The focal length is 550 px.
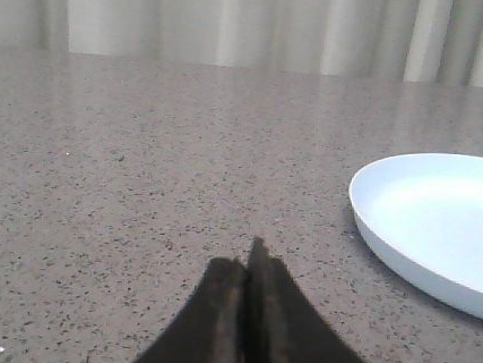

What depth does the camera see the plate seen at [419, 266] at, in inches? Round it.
10 in.
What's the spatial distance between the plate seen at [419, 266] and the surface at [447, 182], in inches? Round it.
6 in.
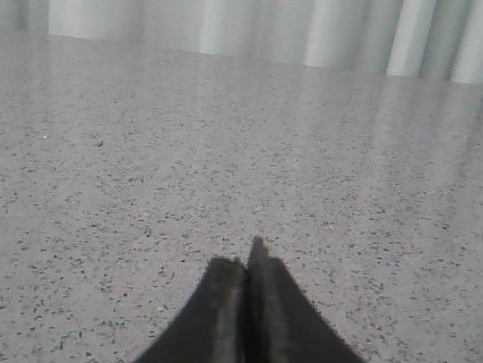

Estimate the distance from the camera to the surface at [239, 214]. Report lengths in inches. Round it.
12 in.
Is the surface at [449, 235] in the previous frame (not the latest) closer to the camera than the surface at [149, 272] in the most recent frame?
No.
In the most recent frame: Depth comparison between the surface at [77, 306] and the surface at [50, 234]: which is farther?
The surface at [50, 234].
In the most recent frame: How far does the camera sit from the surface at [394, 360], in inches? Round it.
9 in.
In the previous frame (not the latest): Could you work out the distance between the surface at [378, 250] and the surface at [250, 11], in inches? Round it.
18 in.
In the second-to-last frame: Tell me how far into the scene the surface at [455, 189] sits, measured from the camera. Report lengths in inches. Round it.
15 in.
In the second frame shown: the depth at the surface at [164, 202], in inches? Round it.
13 in.
